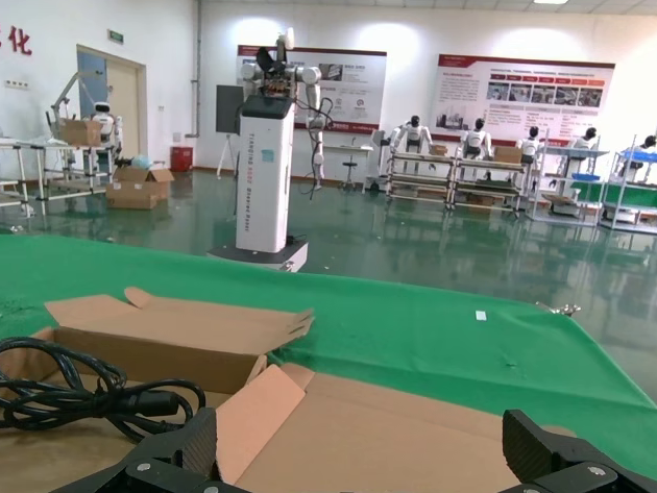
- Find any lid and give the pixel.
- [411, 435]
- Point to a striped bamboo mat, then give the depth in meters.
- I can't tell, because I don't see any striped bamboo mat.
